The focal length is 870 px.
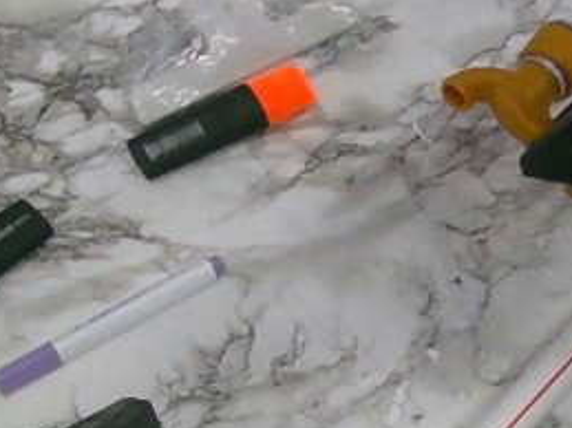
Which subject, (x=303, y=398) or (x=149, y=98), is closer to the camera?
(x=303, y=398)

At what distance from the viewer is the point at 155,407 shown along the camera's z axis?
441 mm

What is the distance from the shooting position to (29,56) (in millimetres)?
505

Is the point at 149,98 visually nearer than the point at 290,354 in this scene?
No

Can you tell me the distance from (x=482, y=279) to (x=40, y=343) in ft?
0.779

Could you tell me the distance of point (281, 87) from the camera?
0.501m

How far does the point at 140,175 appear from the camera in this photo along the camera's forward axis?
0.488 meters

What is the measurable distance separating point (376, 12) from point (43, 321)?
0.270 meters

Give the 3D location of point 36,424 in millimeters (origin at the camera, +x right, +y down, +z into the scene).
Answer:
(-117, 101, 431)

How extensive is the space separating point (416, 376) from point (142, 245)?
0.160m

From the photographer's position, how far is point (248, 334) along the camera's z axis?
0.462m

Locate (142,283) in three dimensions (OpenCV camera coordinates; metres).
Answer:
(-0.072, 0.037, 0.465)

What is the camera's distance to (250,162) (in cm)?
50.0

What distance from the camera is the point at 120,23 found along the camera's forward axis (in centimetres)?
52.1

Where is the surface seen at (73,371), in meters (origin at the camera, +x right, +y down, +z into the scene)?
(-0.102, 0.078, 0.443)

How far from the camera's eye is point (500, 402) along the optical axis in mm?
451

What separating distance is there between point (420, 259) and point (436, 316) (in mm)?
35

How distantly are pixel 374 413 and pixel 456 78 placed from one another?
181 millimetres

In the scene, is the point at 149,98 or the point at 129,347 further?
the point at 149,98

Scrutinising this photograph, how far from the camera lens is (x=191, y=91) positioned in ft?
1.646

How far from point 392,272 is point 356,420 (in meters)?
0.087
